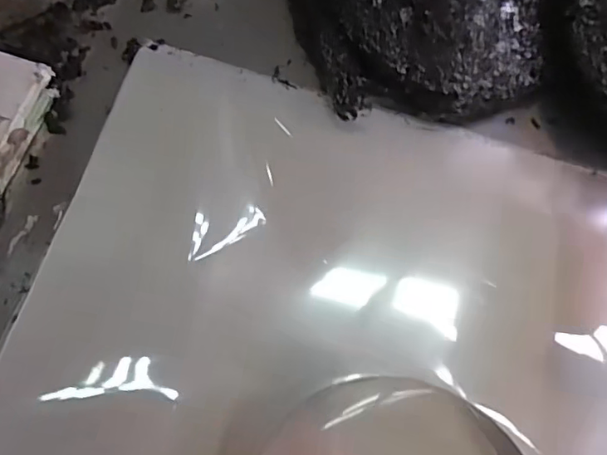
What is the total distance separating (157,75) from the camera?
1.394ft

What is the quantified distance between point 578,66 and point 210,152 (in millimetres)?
283

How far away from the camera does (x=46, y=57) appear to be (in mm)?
435

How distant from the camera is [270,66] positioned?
17.08 inches

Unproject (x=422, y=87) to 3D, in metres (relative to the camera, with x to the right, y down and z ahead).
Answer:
(0.089, -0.106, 0.407)

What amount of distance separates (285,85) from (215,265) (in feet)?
0.501

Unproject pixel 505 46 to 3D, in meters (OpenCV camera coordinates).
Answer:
(0.153, -0.139, 0.411)

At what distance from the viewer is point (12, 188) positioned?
1.350ft

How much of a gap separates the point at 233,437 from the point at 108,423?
0.334ft

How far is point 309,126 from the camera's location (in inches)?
16.99

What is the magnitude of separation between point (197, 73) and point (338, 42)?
0.377 ft

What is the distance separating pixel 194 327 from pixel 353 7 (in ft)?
0.886

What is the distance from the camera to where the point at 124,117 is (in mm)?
414

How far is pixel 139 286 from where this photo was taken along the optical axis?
38.4 centimetres

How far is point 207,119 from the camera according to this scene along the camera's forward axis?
42.2 centimetres

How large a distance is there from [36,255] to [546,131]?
397 mm

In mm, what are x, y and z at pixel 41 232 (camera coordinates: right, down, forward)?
(-197, 3, 402)

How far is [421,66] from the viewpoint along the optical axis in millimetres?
407
